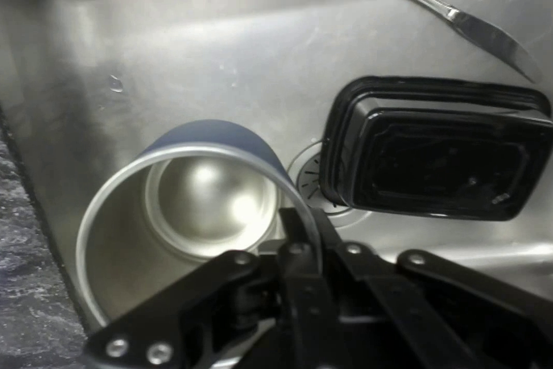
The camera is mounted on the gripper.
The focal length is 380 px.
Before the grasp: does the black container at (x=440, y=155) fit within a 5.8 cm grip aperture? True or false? false
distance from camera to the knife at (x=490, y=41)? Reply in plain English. Approximately 35.6 cm.
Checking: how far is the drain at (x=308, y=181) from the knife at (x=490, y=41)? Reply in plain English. Roughly 21.5 cm in a straight line.
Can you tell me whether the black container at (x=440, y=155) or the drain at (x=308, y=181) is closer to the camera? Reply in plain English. Closer: the black container
